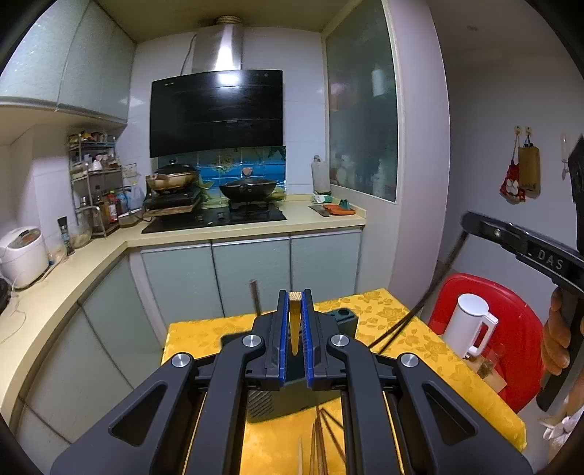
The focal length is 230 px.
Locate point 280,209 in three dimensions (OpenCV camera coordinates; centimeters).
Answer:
(-6.6, -19.2, 130.0)

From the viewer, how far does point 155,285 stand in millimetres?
972

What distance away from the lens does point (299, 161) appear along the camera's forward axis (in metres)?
1.483

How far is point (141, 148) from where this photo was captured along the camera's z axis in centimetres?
118.0

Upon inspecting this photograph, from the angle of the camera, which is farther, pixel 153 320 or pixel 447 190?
pixel 153 320

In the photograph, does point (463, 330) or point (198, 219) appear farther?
point (198, 219)

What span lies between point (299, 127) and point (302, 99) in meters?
0.215

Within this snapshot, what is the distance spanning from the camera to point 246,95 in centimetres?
113.2

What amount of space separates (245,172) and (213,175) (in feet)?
1.091

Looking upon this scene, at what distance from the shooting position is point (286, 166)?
4.841 feet

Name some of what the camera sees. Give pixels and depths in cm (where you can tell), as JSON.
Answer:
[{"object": "dark utensil holder", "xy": [342, 318]}, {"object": "light wooden chopstick", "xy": [293, 321]}, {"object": "bench", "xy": [420, 335], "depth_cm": 46.9}, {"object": "red chair", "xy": [511, 328]}, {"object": "white kettle", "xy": [465, 325], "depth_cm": 56.0}]

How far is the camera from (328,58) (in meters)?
1.194

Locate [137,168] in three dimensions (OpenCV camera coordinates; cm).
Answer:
(-105.0, -50.5, 121.7)

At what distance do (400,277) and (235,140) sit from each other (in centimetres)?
117.2

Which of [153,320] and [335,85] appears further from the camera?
[335,85]

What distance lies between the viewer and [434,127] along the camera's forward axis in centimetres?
73.2

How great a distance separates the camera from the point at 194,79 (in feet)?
3.314

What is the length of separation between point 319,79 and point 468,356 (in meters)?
1.813
